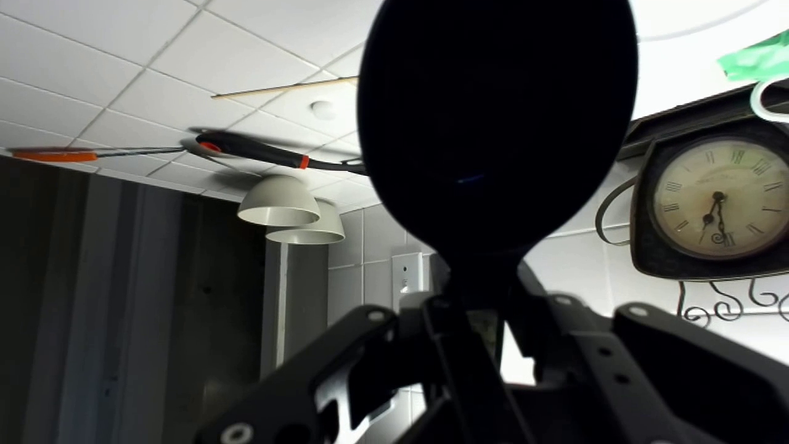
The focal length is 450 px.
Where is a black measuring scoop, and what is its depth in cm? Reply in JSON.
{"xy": [494, 116], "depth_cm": 16.0}
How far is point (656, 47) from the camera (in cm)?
39.1
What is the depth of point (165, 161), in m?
0.650
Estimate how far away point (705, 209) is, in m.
0.498
